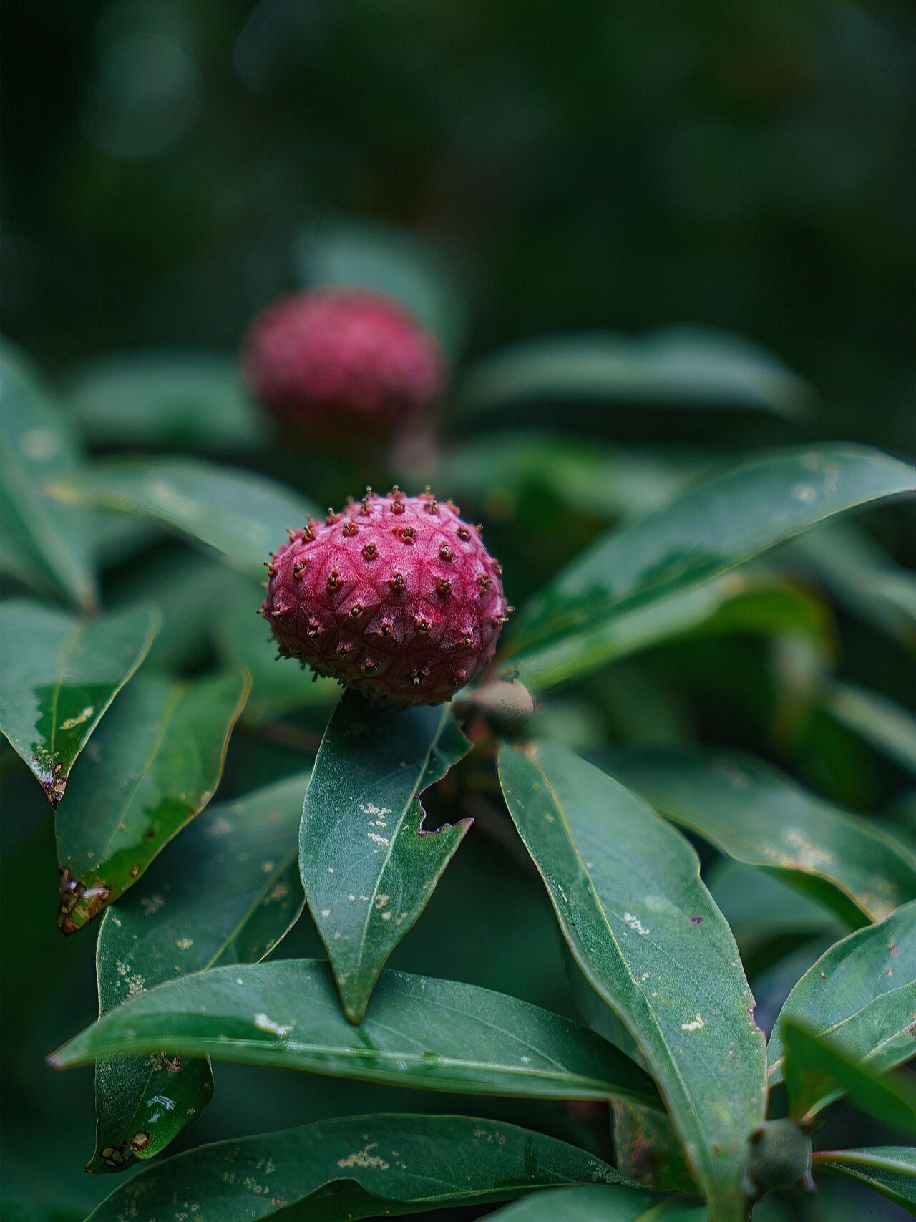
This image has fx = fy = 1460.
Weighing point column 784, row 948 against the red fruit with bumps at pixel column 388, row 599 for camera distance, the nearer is the red fruit with bumps at pixel column 388, row 599.
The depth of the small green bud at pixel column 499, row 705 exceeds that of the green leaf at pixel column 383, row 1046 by 4cm.
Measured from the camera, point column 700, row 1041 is 15cm away.
